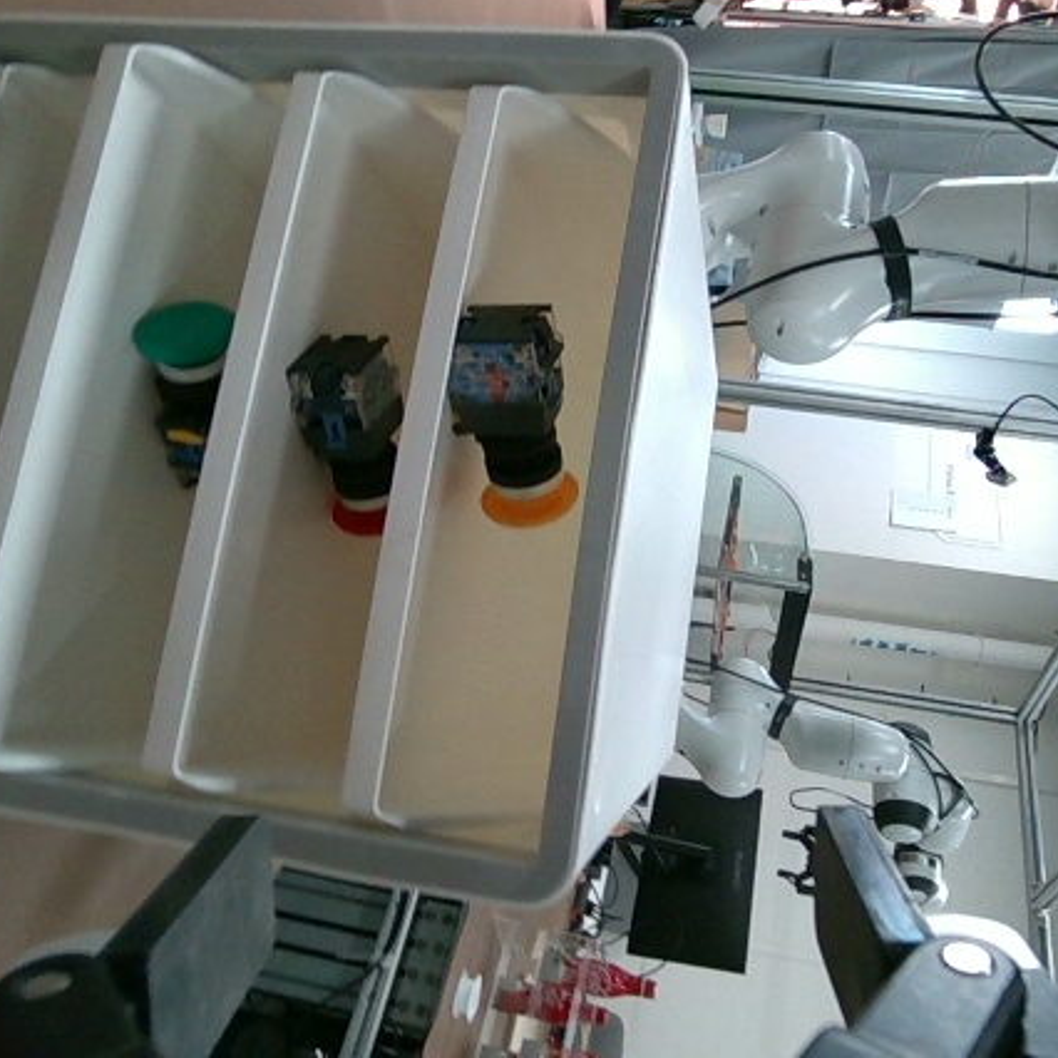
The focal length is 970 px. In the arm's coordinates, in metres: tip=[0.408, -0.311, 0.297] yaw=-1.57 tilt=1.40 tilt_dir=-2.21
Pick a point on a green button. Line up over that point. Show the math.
Green button: at (185, 336)
Spot straight below the gripper: left of the image
Error right in the image ≈ 0.190 m
Error up in the image ≈ -0.043 m
Image right, in the arm's axes = (cos(yaw), sin(yaw)) = (cos(-1.57), sin(-1.57)) = (0.001, -1.000)
Image up, in the arm's axes = (-sin(yaw), cos(yaw)) = (1.000, 0.001)
Move = error right × image right + error up × image up = 0.190 × (0.001, -1.000) + (-0.043) × (1.000, 0.001) = (-0.043, -0.190) m
Target = tip + move = (0.408, -0.311) + (-0.043, -0.190) = (0.365, -0.501) m
Distance to move = √((-0.043)² + (-0.190)²) = 0.195 m
Lined up before moving (within 0.02 m)? 0.195 ≥ 0.02, so no
